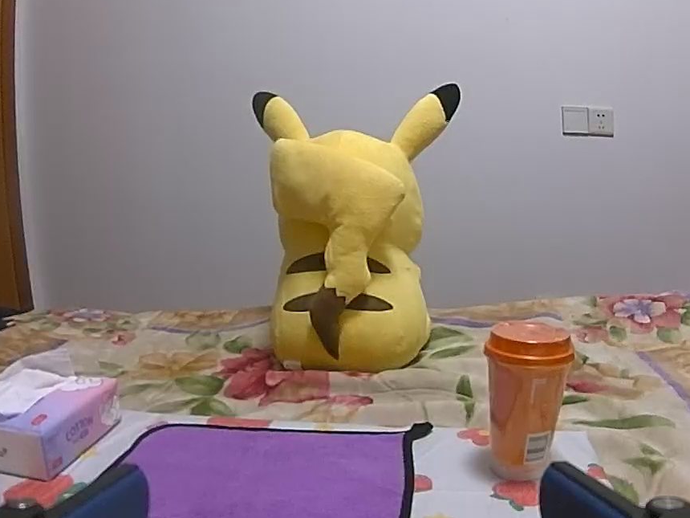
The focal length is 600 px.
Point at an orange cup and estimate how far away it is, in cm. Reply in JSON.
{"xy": [529, 357], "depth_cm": 48.1}
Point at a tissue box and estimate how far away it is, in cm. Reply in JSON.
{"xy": [38, 441], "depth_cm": 50.3}
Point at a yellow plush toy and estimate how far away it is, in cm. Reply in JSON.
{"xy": [346, 194], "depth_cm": 78.7}
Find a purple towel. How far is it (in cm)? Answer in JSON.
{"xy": [253, 510], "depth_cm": 47.7}
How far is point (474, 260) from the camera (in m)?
1.820
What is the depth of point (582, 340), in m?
0.948
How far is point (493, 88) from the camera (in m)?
1.673
